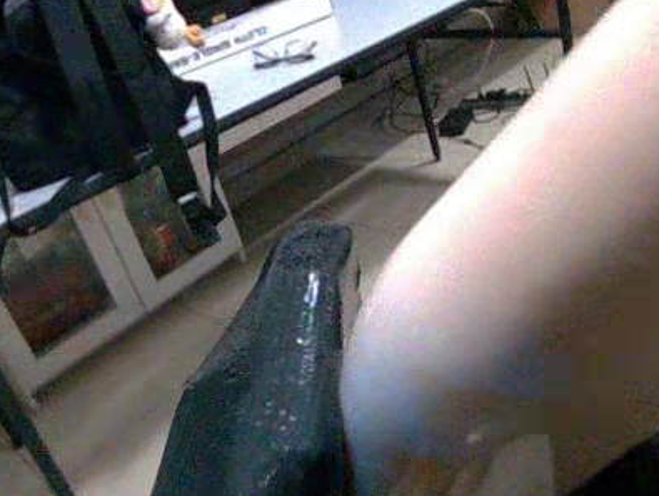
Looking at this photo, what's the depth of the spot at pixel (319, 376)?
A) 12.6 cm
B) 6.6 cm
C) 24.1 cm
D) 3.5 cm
B)
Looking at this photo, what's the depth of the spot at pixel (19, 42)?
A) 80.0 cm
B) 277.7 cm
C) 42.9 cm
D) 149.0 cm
A)
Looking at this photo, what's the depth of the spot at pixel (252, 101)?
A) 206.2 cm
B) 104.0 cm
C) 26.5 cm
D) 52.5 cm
B)
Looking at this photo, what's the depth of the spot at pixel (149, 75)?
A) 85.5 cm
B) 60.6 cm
A)
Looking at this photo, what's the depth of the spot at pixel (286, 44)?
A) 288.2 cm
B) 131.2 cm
B)
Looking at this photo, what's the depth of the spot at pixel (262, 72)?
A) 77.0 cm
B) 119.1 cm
B)
